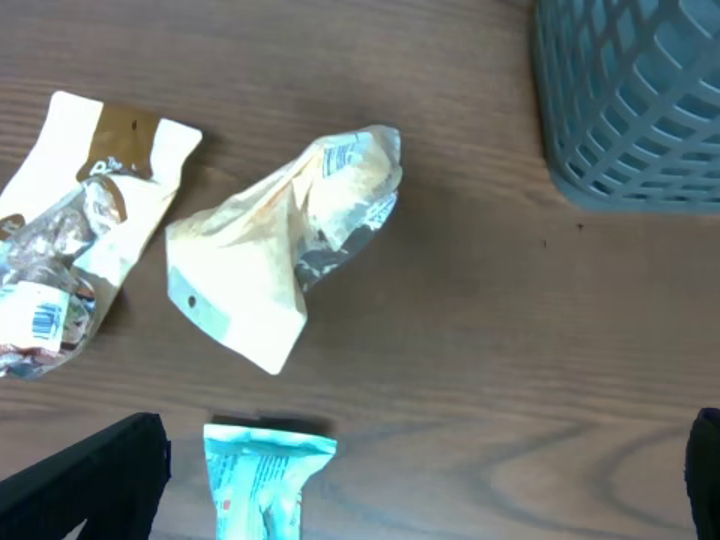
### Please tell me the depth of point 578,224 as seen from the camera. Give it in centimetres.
Roughly 40.2 centimetres.

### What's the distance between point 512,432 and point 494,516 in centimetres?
Roughly 5.8 centimetres.

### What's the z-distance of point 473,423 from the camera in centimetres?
Roughly 34.8 centimetres.

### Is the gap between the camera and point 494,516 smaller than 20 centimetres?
Nope.

